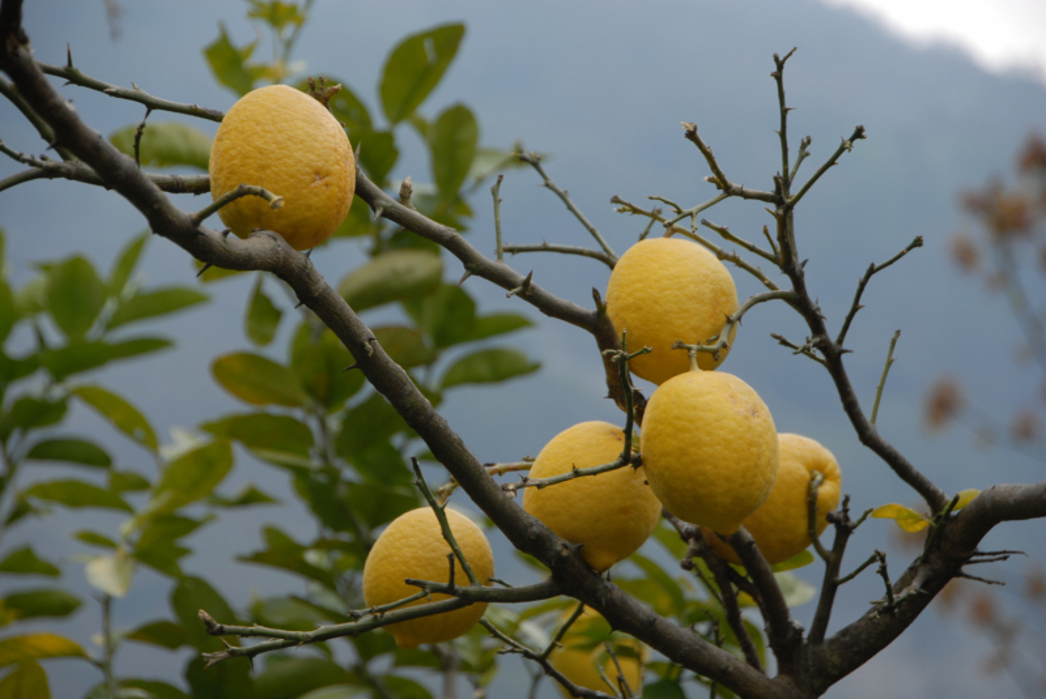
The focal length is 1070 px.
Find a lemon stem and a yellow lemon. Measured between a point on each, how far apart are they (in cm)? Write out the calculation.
Lemon stem: pixel (443, 524), depth ≈ 55.7 cm
Yellow lemon: pixel (284, 166), depth ≈ 53.6 cm
Difference across the image ≈ 19.9 cm
Depth difference = 55.7 − 53.6 = 2.1 cm
Total distance = √(difference across the image² + depth difference²) = √(19.9² + 2.1²) = 20.0 cm
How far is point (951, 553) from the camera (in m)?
0.673
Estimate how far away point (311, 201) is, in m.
0.538
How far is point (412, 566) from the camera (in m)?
0.617
